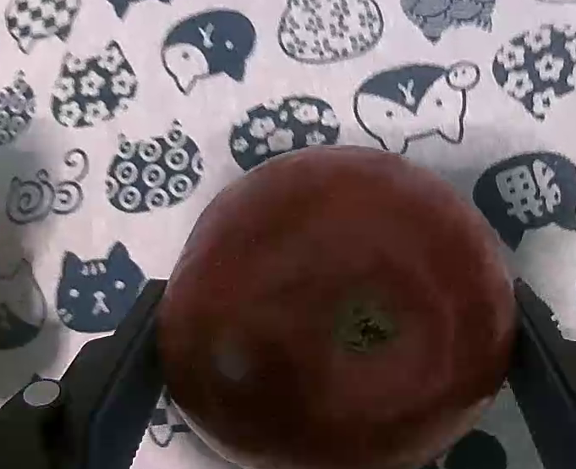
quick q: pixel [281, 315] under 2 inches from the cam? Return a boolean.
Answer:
False
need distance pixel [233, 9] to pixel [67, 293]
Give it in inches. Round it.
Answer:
5 inches.
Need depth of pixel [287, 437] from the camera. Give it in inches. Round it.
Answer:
3 inches.
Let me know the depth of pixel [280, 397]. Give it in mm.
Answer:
82 millimetres.
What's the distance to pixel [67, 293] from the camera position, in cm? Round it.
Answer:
19 centimetres.
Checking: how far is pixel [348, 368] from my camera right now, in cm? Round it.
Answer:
8 centimetres.
